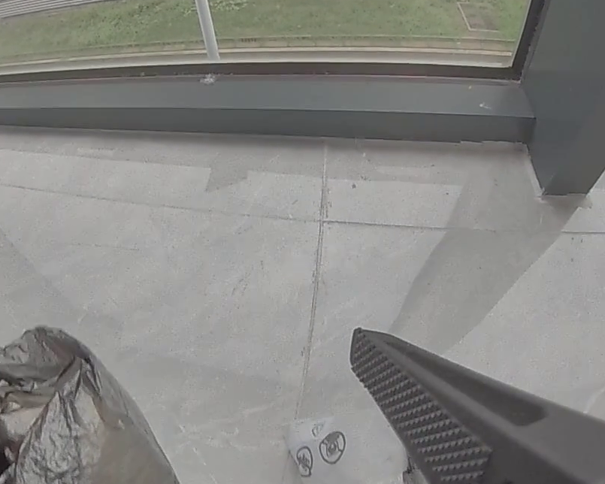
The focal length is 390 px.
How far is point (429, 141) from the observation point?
504mm

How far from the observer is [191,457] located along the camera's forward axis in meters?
0.33

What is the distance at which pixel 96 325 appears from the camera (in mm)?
385

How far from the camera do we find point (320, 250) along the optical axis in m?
0.43

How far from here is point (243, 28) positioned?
463mm

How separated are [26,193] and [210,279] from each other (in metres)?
0.30

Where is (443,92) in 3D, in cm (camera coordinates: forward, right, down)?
(49.5, 19.1, -18.0)

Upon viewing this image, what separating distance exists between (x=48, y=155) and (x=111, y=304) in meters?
0.27

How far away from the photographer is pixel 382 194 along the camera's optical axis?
46.9 cm

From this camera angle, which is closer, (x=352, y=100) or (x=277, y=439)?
(x=277, y=439)

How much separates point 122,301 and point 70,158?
0.25m

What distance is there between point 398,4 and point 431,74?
0.353 feet

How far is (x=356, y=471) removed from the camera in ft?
0.87

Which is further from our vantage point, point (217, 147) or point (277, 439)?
point (217, 147)

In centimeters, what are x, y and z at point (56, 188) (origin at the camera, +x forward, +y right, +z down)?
(46.0, -33.2, -6.2)

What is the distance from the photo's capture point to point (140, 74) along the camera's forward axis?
497mm

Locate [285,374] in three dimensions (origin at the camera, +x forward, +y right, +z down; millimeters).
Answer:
(370, -12, 122)

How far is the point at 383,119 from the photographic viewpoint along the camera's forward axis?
48.5 cm

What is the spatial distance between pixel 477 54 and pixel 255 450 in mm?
523

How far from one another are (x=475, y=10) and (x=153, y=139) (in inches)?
18.08
